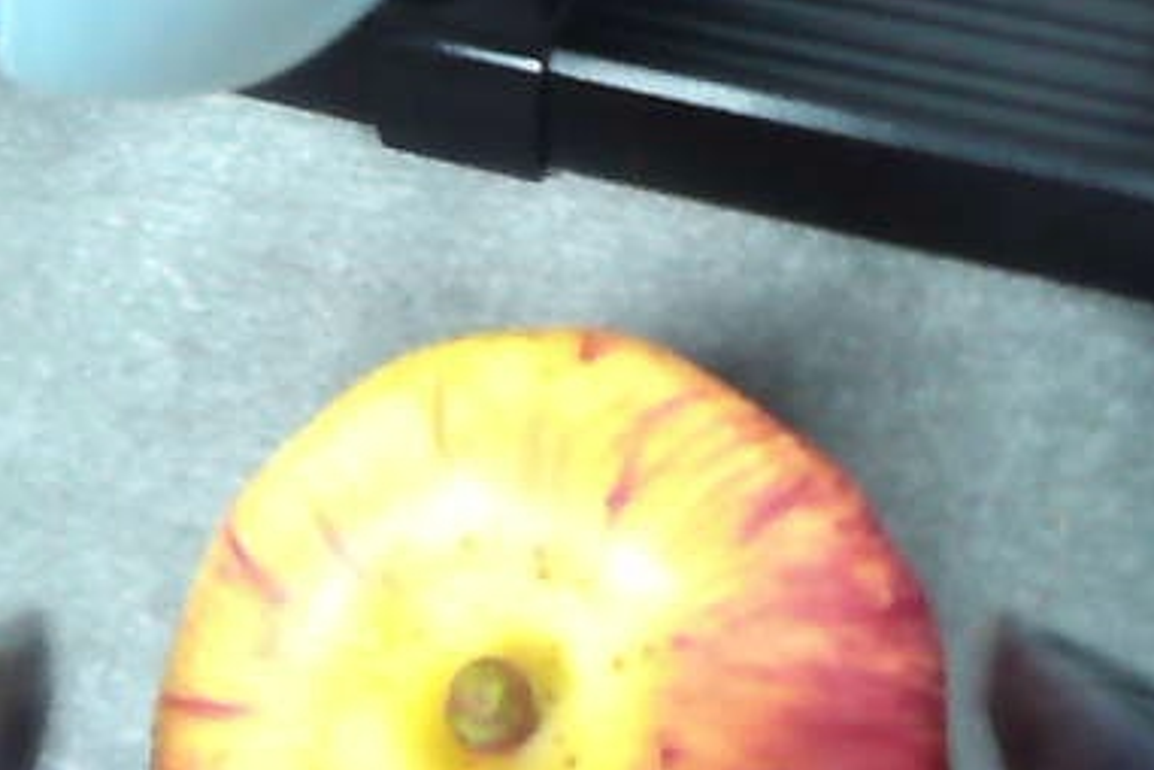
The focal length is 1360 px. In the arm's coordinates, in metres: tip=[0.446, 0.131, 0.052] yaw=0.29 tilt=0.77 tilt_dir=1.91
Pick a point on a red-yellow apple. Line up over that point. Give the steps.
Red-yellow apple: at (549, 701)
Spot straight below the gripper: (525, 644)
Offset right in the picture ≈ 0.003 m
Offset up in the picture ≈ -0.010 m
Picture right, in the arm's axes = (cos(yaw), sin(yaw)) = (cos(0.29), sin(0.29)) = (0.958, 0.286)
Picture up, in the arm's axes = (-sin(yaw), cos(yaw)) = (-0.286, 0.958)
Move = offset right · picture right + offset up · picture up = 0.003 · (0.958, 0.286) + (-0.010) · (-0.286, 0.958) = (0.006, -0.009) m
New position = tip + move = (0.446, 0.131) + (0.006, -0.009) = (0.452, 0.122) m
Distance to move = √(0.006² + (-0.009)²) = 0.011 m
Lined up before moving (within 0.02 m)? 0.011 < 0.02, so yes
